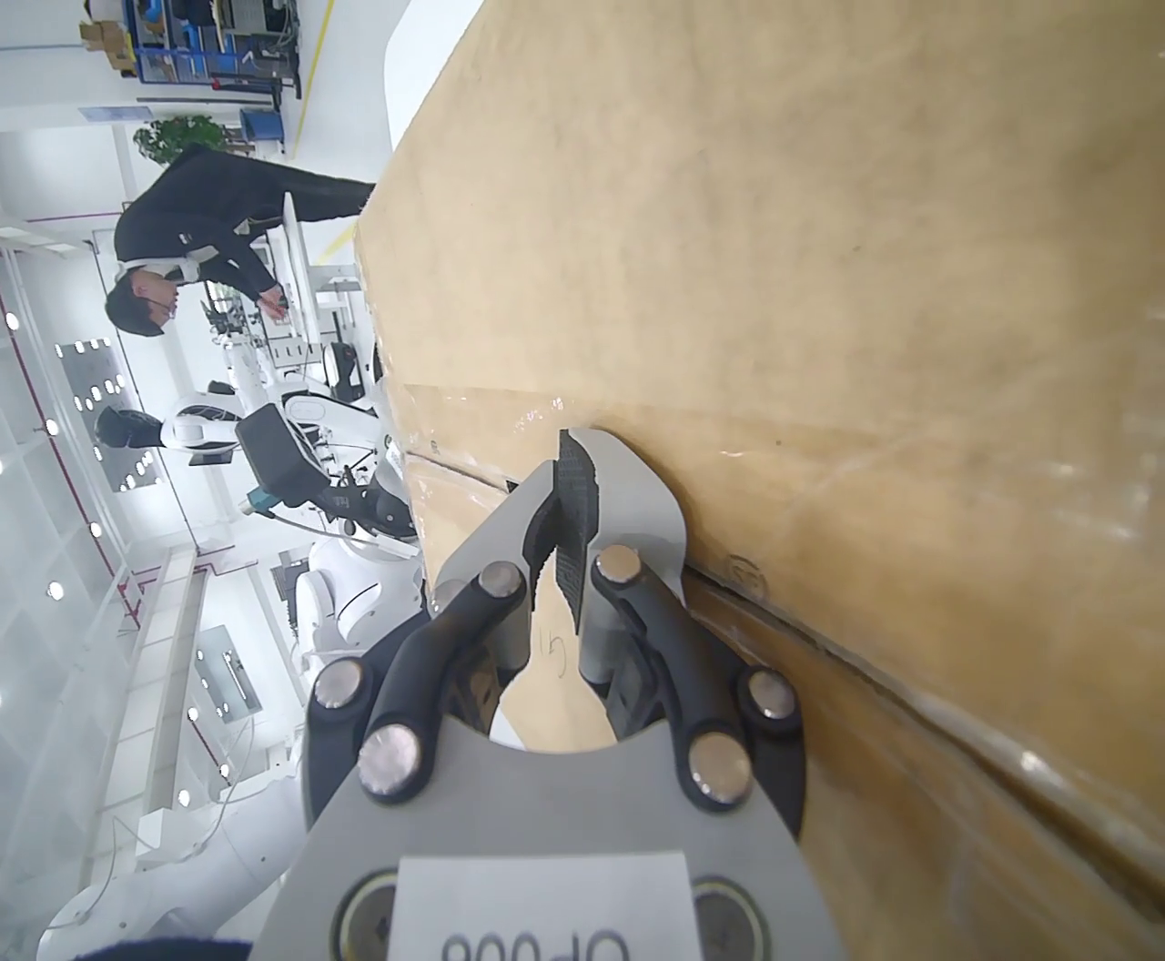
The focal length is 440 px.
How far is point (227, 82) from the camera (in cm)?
375.1
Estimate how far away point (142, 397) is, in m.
5.290
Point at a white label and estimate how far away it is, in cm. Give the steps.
Pixel: (621, 905)
Edges: (393, 906), (693, 906)
Size in the image = 693 − 393 = 300 px
Physical size ≈ 3.1 cm
Distance from the camera = focal length × physical size / size in the image = 440 × 3.1 / 300 = 4.5 cm
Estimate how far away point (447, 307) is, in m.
0.176
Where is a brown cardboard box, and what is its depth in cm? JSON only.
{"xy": [847, 261], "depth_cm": 6.3}
